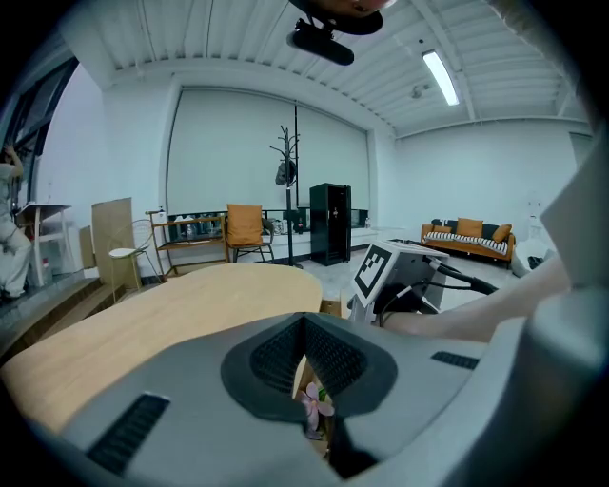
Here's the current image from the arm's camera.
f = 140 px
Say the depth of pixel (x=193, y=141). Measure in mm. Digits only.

1287

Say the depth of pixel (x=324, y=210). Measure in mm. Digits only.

1738

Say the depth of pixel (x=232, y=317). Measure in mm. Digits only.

254

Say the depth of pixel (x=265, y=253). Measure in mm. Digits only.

1799

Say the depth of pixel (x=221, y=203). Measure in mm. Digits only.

1604

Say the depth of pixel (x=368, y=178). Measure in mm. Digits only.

2772

